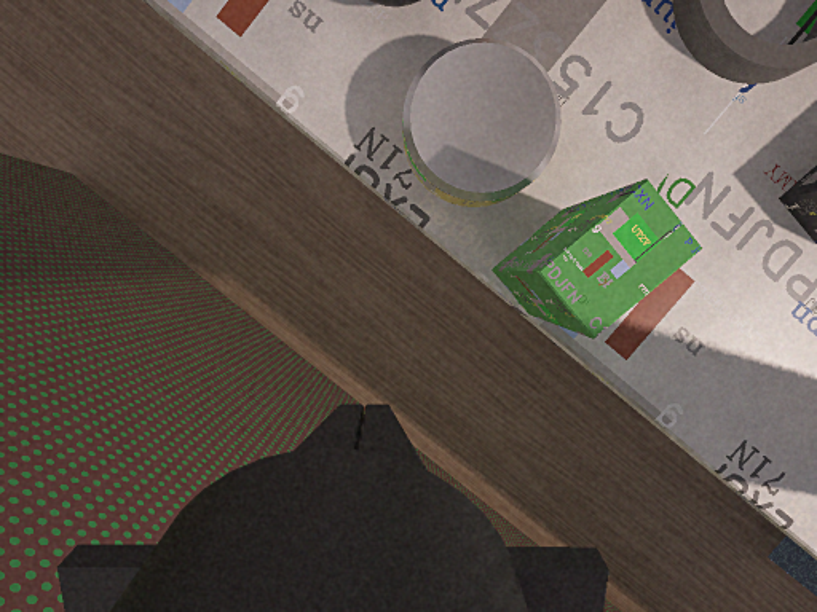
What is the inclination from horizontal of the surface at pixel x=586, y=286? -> 0°.
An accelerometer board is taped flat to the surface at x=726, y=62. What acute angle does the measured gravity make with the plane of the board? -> 0°.
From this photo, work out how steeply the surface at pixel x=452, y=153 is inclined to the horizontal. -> 0°.
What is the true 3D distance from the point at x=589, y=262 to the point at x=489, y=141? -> 10 centimetres.
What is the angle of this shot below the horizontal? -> 85°.
